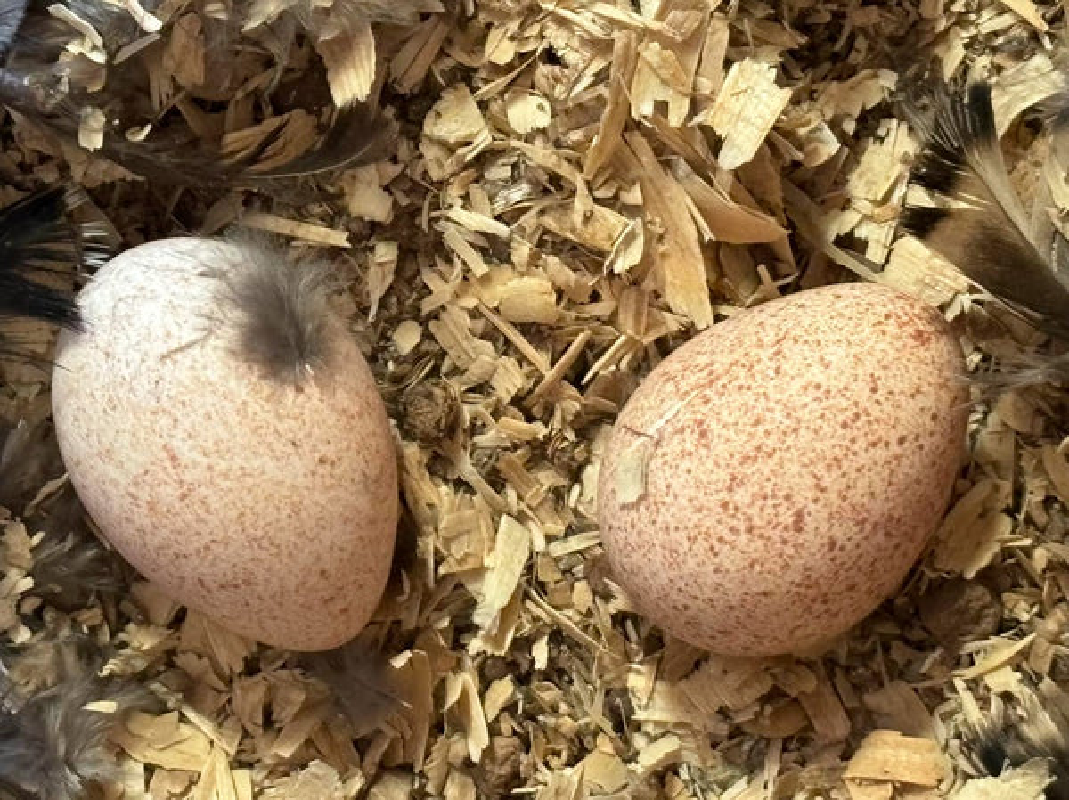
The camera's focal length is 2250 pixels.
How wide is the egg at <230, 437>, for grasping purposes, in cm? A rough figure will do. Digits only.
4
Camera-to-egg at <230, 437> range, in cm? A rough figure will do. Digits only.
30
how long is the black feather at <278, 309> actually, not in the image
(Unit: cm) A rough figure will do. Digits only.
2
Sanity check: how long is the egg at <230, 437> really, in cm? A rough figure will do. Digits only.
6
